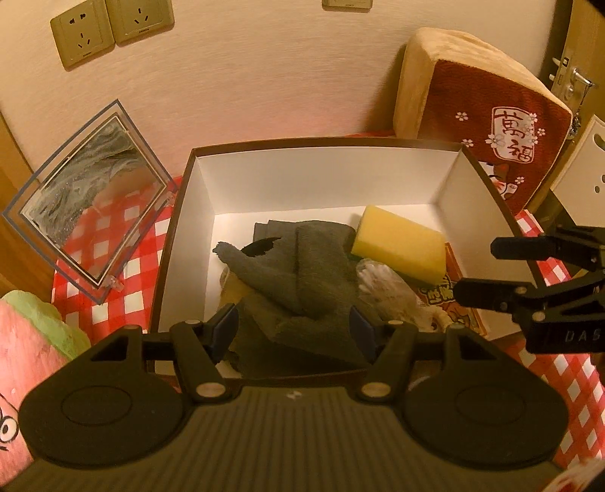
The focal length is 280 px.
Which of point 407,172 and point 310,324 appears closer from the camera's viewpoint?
point 310,324

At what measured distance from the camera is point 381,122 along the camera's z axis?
1.715ft

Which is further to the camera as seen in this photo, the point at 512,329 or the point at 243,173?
the point at 243,173

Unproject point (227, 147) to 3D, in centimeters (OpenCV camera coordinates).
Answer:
(-7.7, -10.7, 30.8)

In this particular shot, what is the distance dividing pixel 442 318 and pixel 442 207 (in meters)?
0.186

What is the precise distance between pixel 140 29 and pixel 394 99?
1.536 ft

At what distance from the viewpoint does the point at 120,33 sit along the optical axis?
0.802ft

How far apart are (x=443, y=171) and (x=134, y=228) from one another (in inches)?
17.39

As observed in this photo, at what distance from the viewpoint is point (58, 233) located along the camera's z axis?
24.5 cm

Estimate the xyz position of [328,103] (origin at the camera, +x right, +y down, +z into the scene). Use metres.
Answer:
(0.060, -0.244, 0.456)

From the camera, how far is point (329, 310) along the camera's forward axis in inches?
8.61

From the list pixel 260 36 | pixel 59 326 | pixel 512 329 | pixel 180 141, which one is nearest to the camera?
pixel 59 326

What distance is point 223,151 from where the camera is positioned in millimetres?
309

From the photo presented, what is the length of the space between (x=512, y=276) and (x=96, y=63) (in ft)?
1.917

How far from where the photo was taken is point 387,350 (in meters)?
0.079

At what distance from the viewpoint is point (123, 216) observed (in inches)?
13.26

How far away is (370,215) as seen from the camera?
12.84 inches

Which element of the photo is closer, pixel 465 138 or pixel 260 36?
pixel 465 138

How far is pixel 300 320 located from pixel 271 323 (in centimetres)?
2.5

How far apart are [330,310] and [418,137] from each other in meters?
0.258

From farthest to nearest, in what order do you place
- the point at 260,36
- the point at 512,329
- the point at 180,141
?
the point at 180,141
the point at 260,36
the point at 512,329

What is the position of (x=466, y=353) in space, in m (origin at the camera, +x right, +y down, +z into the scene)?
(0.058, 0.038, 0.076)

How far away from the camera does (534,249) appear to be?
162 mm
